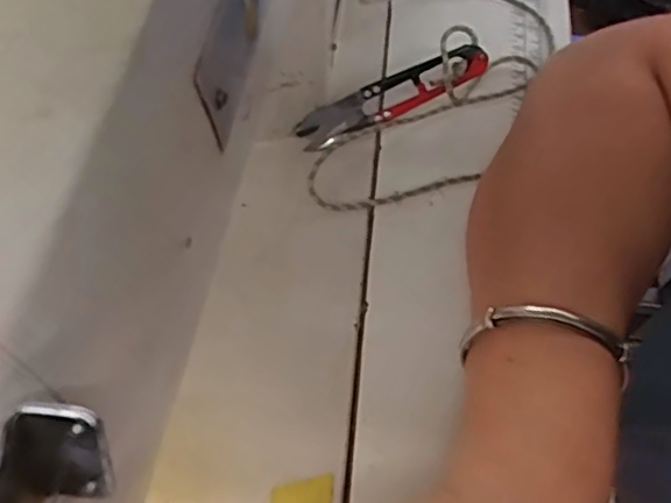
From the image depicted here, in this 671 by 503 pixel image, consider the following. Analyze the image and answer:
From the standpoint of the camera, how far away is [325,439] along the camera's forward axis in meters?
0.298

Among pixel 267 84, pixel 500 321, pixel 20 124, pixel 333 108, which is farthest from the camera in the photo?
pixel 333 108

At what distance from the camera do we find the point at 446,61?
0.364 metres

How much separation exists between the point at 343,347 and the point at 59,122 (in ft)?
0.760

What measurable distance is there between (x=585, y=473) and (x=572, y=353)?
4.3 centimetres

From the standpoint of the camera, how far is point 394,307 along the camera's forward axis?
324mm

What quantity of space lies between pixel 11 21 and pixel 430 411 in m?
0.238

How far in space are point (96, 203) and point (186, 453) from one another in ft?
0.672

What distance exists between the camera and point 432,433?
294mm

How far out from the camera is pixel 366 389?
0.308 m

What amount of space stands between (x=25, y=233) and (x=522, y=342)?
0.646 feet

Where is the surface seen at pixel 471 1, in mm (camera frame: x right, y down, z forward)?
(85, -157, 431)

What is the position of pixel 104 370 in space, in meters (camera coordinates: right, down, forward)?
(-0.036, 0.019, 0.106)

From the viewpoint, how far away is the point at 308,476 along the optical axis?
0.290 m

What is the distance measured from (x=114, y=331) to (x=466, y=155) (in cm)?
30.1

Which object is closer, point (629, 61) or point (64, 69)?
point (64, 69)

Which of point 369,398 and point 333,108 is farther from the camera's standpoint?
point 333,108

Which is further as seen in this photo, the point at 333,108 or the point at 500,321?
the point at 333,108

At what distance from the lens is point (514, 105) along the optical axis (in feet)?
1.290

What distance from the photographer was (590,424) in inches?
9.28

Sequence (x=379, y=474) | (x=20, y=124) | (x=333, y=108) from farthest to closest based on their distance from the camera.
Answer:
(x=333, y=108)
(x=379, y=474)
(x=20, y=124)

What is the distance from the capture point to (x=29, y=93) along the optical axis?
102 millimetres

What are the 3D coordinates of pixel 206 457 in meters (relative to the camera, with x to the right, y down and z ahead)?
(-0.054, 0.087, 0.287)
